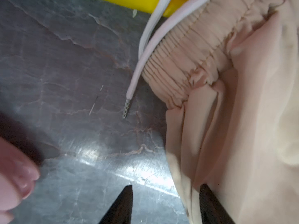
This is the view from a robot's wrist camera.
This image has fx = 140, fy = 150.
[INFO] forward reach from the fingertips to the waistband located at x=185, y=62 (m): 0.038
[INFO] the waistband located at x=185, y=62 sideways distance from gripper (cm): right 1.4
